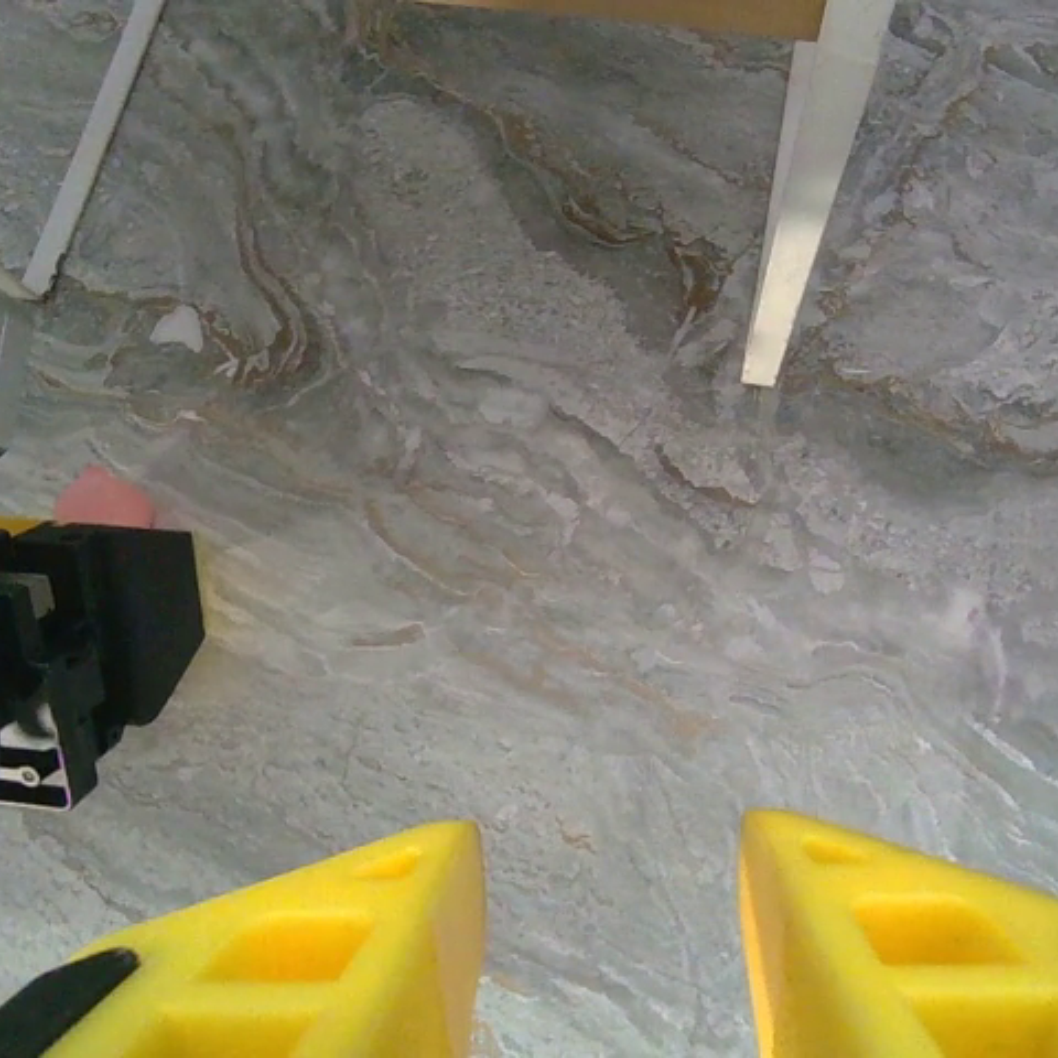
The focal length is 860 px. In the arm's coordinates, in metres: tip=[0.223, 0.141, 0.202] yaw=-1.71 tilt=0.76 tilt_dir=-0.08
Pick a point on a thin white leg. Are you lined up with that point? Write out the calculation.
Thin white leg: at (832, 71)
Where the gripper would land if lowered straight down: (647, 829)
Gap right in the image ~ 0.044 m
Gap up in the image ~ 0.141 m
Image right, in the arm's axes = (cos(yaw), sin(yaw)) = (cos(-1.71), sin(-1.71)) = (-0.139, -0.990)
Image up, in the arm's axes = (-sin(yaw), cos(yaw)) = (0.990, -0.139)
Move = gap right * image right + gap up * image up = 0.044 * (-0.139, -0.990) + 0.141 * (0.990, -0.139) = (0.133, -0.063) m
New position = tip + move = (0.223, 0.141) + (0.133, -0.063) = (0.356, 0.078) m
Length of the move = sqrt(0.133**2 + (-0.063)**2) = 0.147 m
Lined up (within 0.02 m)? 0.147 >= 0.02, so no
